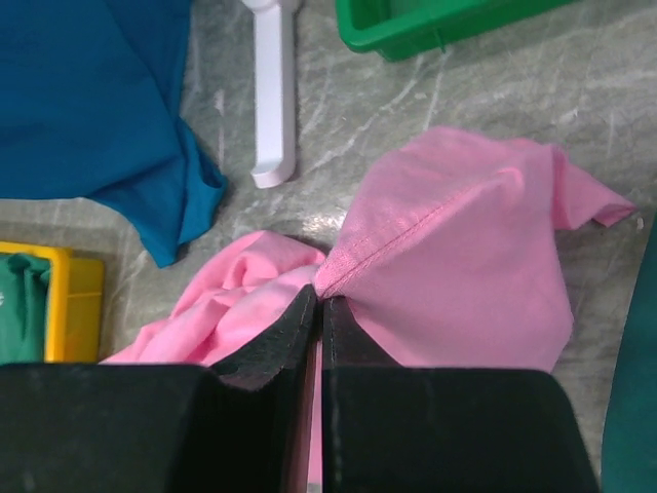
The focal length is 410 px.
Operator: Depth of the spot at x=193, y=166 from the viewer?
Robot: Roughly 0.402 m from the viewpoint.
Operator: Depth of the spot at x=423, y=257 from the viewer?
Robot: Roughly 0.147 m from the viewpoint.
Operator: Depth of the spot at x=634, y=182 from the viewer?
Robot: Roughly 0.256 m from the viewpoint.
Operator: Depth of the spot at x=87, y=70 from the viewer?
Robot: Roughly 0.349 m from the viewpoint.
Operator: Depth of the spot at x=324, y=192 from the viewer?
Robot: Roughly 0.350 m from the viewpoint.
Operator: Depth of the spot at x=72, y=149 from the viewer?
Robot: Roughly 0.345 m from the viewpoint.
